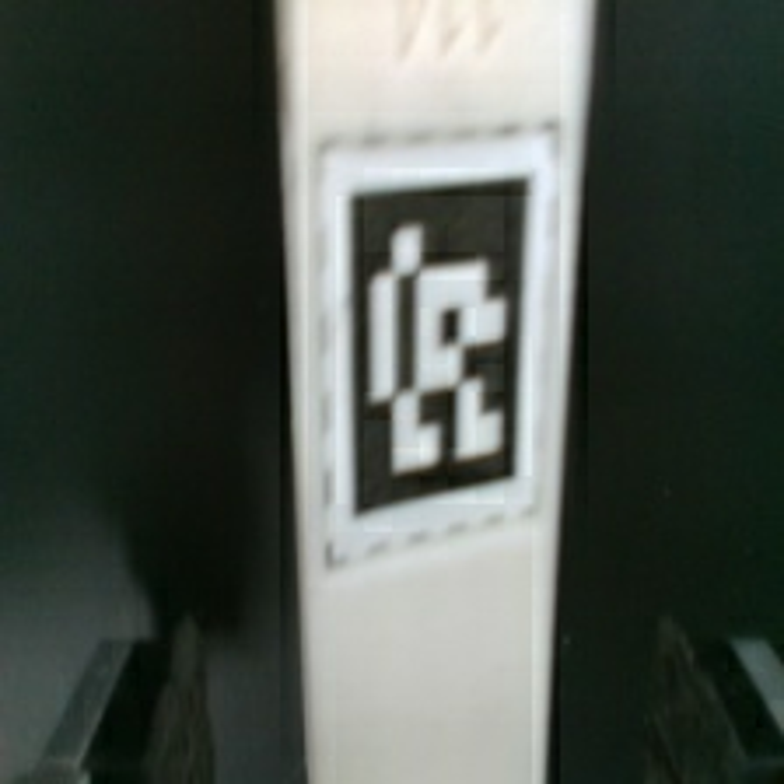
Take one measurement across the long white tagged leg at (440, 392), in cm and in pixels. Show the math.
Physical size: about 3.1 cm
Edge pixels: (295, 392), (565, 392)
Size in pixels = 565 - 295 = 270 px
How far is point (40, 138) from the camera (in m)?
0.073
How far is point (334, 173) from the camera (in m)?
0.054
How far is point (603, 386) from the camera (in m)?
0.101
